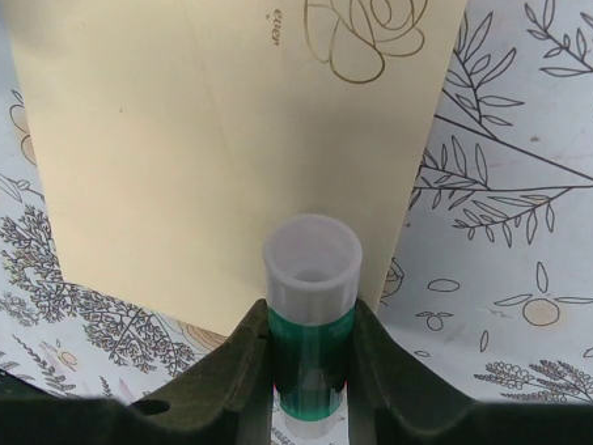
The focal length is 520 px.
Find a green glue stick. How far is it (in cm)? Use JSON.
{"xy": [313, 251], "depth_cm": 10.2}
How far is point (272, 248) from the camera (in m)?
0.10
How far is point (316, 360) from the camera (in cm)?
11.4
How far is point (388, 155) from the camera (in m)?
0.12
